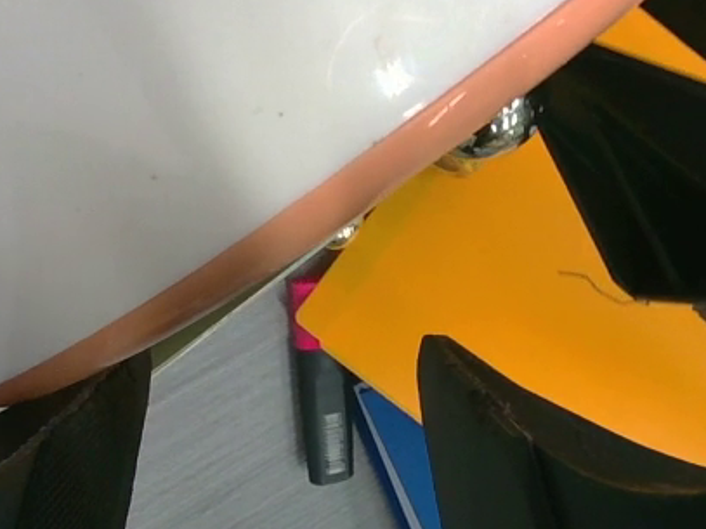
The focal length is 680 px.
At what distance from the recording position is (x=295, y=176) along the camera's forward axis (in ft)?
0.28

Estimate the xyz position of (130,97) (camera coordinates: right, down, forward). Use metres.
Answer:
(-0.027, -0.020, 0.080)

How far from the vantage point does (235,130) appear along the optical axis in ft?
0.27

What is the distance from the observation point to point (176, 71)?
79mm

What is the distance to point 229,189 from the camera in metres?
0.09

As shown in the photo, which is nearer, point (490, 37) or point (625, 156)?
point (490, 37)

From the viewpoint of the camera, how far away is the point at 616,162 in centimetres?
15.6

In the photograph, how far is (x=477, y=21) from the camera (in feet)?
0.27

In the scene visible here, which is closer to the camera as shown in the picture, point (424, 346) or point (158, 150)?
point (158, 150)

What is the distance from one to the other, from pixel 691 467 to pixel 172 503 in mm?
300

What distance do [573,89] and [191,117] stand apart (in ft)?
0.33

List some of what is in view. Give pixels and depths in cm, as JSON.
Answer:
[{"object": "black marker", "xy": [321, 403], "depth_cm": 33.6}]

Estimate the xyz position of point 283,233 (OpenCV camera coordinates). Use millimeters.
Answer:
(-9, -4, 89)

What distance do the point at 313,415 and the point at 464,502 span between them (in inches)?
9.03

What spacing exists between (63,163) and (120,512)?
6.8 cm

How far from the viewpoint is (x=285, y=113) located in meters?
0.08

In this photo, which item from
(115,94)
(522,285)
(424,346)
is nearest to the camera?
(115,94)

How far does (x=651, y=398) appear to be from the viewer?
0.35 meters
